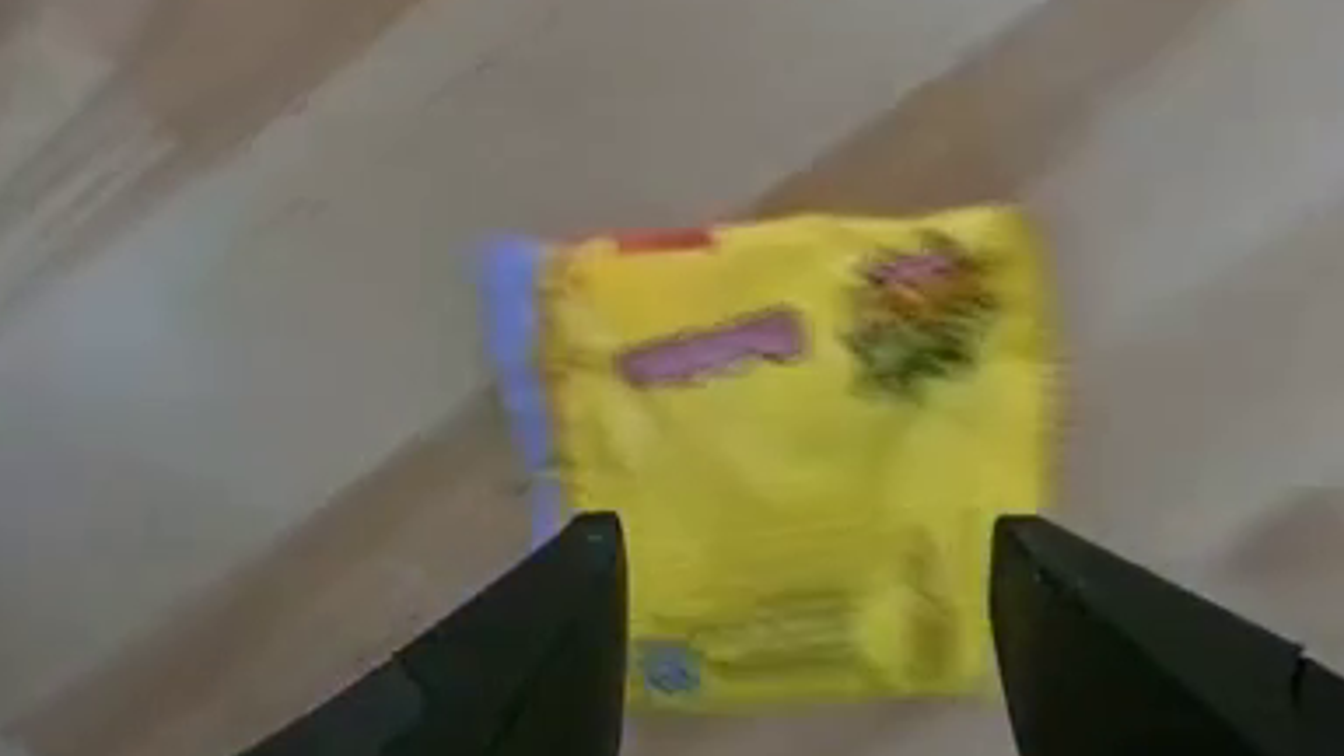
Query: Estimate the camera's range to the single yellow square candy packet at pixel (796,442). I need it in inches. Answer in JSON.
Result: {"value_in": 6.2}
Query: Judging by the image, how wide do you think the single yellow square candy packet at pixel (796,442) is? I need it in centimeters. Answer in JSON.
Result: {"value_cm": 7.8}
